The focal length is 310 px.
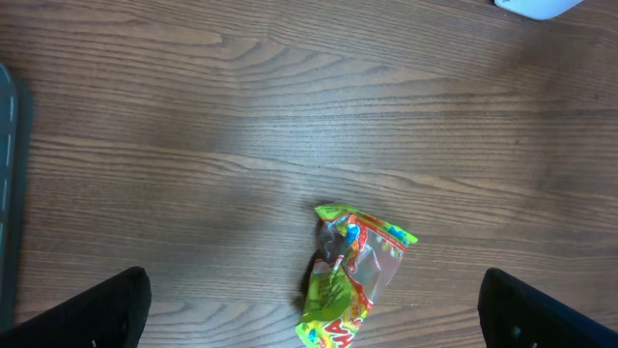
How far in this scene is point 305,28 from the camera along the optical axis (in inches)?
13.42

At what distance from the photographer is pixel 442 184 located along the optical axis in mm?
385

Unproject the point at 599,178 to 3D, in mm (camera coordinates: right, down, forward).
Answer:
(402, 5, 432)

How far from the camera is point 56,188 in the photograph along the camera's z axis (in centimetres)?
30.4

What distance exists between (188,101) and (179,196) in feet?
0.327

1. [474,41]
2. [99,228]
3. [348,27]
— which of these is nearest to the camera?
[99,228]

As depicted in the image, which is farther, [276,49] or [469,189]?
[469,189]

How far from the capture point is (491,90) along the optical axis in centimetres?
39.0

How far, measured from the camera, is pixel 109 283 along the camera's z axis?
0.267 feet

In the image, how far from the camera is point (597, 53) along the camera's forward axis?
0.418 metres

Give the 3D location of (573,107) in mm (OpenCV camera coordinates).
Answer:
(353, -90, 416)

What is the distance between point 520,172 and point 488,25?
19.1cm

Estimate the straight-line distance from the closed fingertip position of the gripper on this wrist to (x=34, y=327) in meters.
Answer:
0.064

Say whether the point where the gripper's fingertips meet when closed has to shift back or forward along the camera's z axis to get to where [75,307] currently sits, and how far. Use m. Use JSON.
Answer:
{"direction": "back", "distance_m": 0.025}

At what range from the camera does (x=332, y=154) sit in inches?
13.99

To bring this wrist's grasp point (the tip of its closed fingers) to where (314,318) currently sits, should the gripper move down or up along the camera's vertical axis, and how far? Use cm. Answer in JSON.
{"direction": "down", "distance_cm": 11.0}

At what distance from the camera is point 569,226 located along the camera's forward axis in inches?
16.83

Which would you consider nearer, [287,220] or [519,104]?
[287,220]

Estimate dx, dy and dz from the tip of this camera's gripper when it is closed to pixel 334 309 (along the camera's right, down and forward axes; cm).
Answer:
(2.5, 10.0, 21.5)

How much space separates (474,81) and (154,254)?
0.420m

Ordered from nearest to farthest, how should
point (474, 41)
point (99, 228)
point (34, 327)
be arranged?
point (34, 327) → point (99, 228) → point (474, 41)

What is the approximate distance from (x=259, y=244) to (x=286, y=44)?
0.717ft

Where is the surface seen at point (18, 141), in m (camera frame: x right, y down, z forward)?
(-0.272, -0.031, 0.290)

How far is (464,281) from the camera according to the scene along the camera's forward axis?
1.314 feet

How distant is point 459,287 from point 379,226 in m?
0.161

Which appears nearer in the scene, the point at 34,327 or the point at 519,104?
the point at 34,327

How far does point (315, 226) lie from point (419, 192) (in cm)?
13.4
